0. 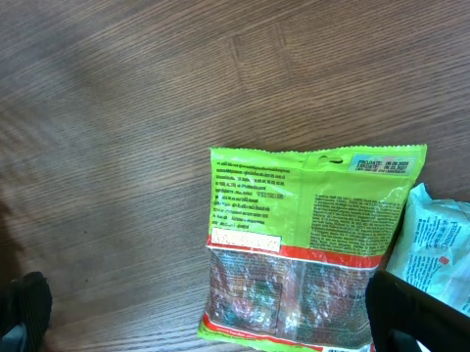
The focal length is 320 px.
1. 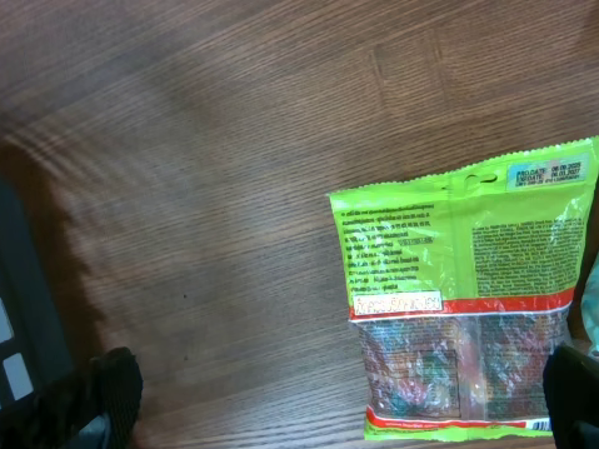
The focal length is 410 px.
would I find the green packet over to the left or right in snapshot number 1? right
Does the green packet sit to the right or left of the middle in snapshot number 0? right
